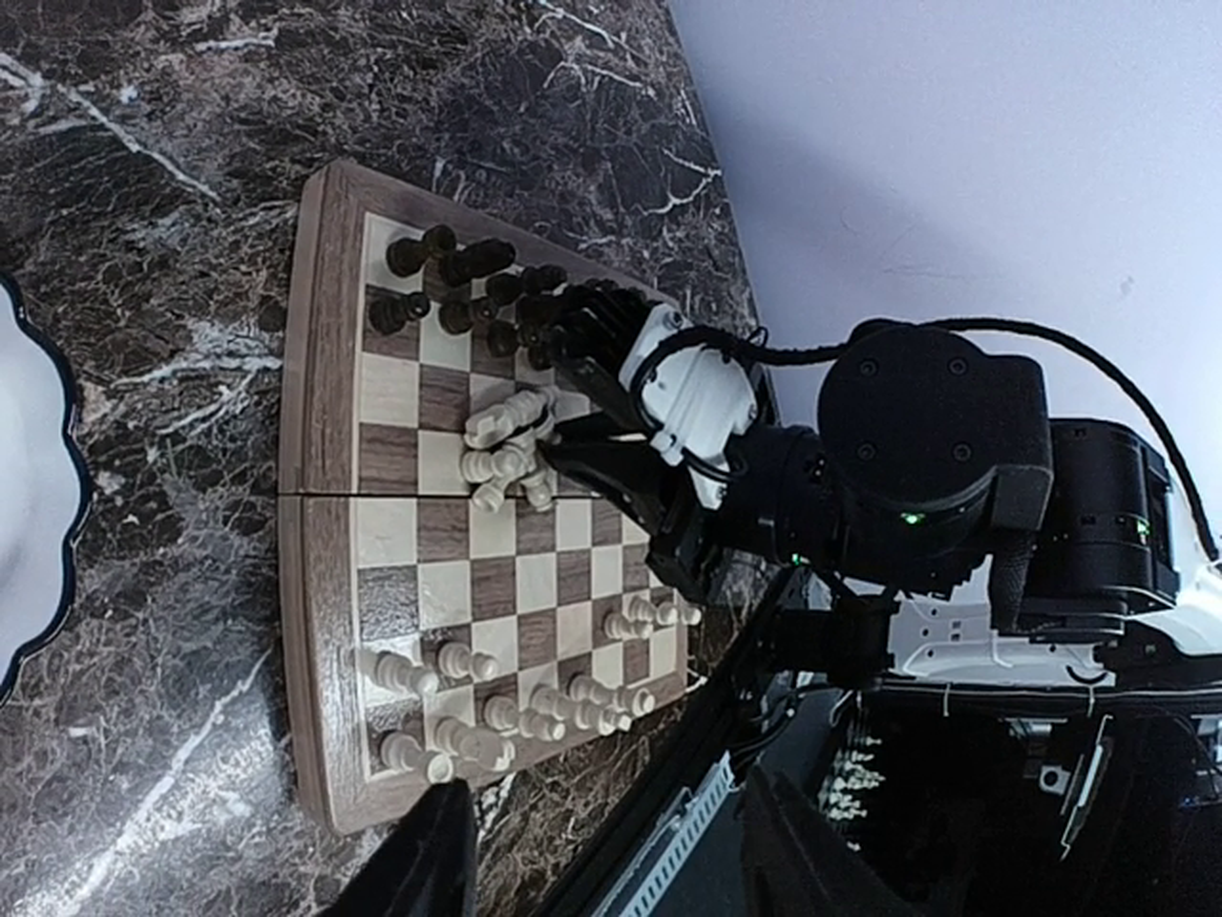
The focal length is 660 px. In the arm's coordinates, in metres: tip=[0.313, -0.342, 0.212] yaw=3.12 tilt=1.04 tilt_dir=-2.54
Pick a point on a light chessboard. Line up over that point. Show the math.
Light chessboard: at (392, 564)
Where the gripper would land: (184, 644)
Error right in the picture ≈ 0.083 m
Error up in the picture ≈ 0.031 m
Picture right, in the arm's axes = (cos(yaw), sin(yaw)) = (cos(3.12), sin(3.12)) = (-1.000, 0.022)
Picture up, in the arm's axes = (-sin(yaw), cos(yaw)) = (-0.022, -1.000)
Move = error right × picture right + error up × picture up = 0.083 × (-1.000, 0.022) + 0.031 × (-0.022, -1.000) = (-0.084, -0.029) m
New position = tip + move = (0.313, -0.342) + (-0.084, -0.029) = (0.229, -0.371) m
Distance to move = √((-0.084)² + (-0.029)²) = 0.089 m
Already lined up (within 0.02 m)? 0.089 ≥ 0.02, so no
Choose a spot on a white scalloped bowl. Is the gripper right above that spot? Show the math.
White scalloped bowl: at (44, 478)
Where the gripper would land: (184, 644)
Error right in the picture ≈ -0.058 m
Error up in the picture ≈ 0.058 m
Picture right, in the arm's axes = (cos(yaw), sin(yaw)) = (cos(3.12), sin(3.12)) = (-1.000, 0.022)
Picture up, in the arm's axes = (-sin(yaw), cos(yaw)) = (-0.022, -1.000)
Move = error right × picture right + error up × picture up = -0.058 × (-1.000, 0.022) + 0.058 × (-0.022, -1.000) = (0.057, -0.059) m
New position = tip + move = (0.313, -0.342) + (0.057, -0.059) = (0.370, -0.401) m
Distance to move = √(0.057² + (-0.059)²) = 0.082 m
Lined up (within 0.02 m)? 0.082 ≥ 0.02, so no
